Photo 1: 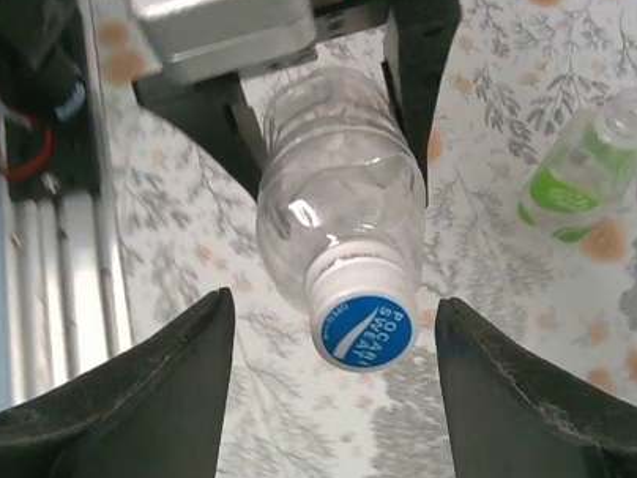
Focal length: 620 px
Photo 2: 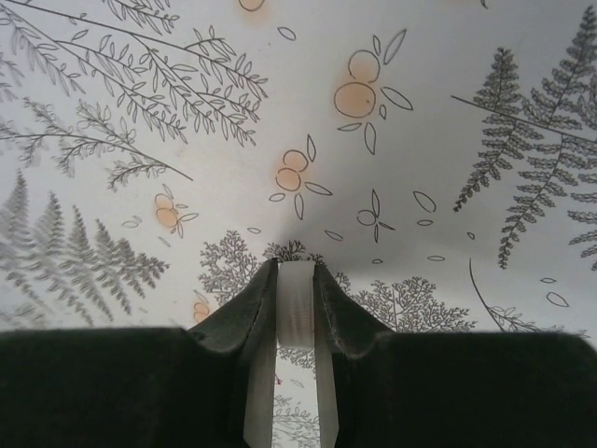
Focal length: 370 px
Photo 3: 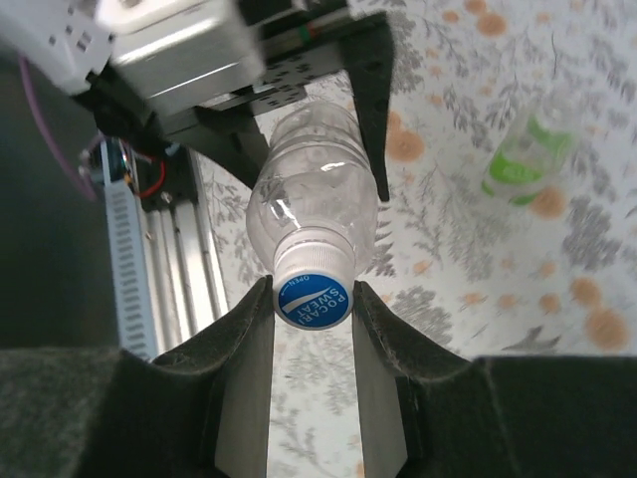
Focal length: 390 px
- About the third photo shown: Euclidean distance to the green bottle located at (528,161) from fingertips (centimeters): 29
